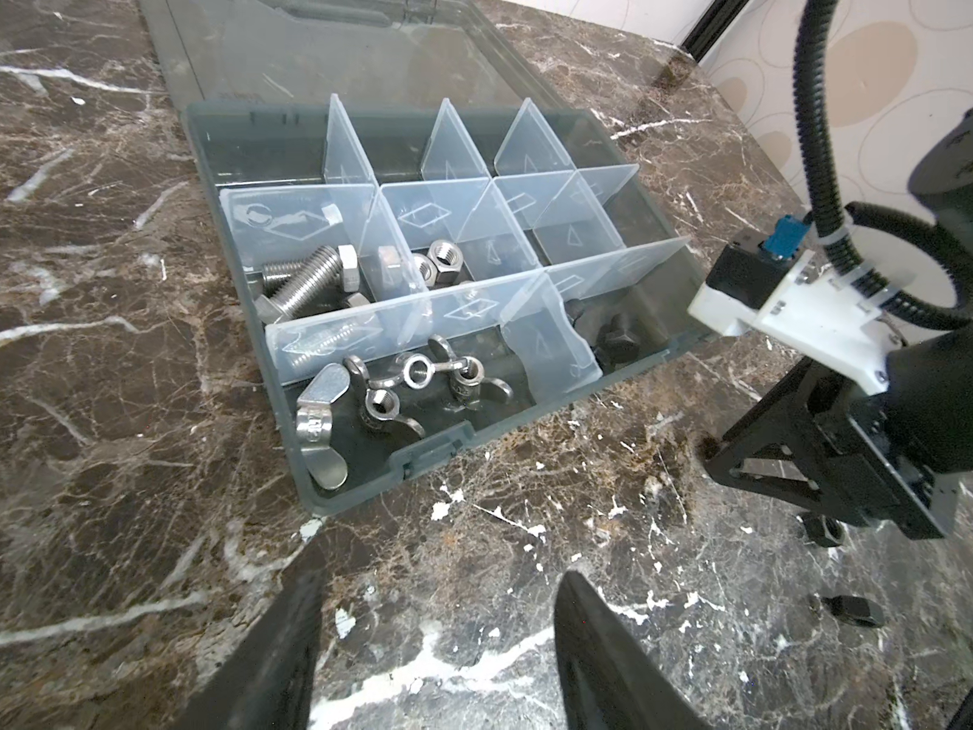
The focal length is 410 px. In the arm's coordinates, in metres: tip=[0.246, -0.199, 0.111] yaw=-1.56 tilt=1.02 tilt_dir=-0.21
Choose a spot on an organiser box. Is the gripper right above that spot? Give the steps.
Organiser box: pixel (356, 499)
Where the gripper would land: (356, 601)
Offset right in the image ≈ -0.012 m
Offset up in the image ≈ 0.031 m
Image right, in the arm's axes = (cos(yaw), sin(yaw)) = (cos(-1.56), sin(-1.56)) = (0.011, -1.000)
Image up, in the arm's axes = (-sin(yaw), cos(yaw)) = (1.000, 0.011)
Move = offset right × image right + offset up × image up = -0.012 × (0.011, -1.000) + 0.031 × (1.000, 0.011) = (0.031, 0.012) m
Target = tip + move = (0.246, -0.199) + (0.031, 0.012) = (0.277, -0.187) m
Distance to move = √(0.031² + 0.012²) = 0.033 m
Lined up (within 0.02 m)? 0.033 ≥ 0.02, so no
